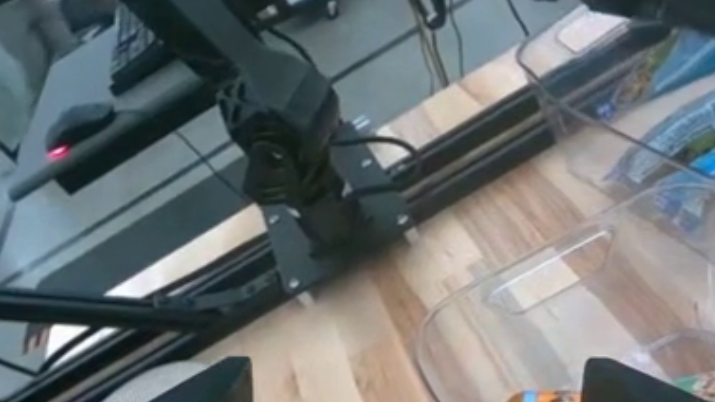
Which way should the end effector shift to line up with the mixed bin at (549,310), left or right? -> Right.
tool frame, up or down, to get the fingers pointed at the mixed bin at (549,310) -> Down.
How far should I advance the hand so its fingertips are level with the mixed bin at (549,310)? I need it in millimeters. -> 291 mm.
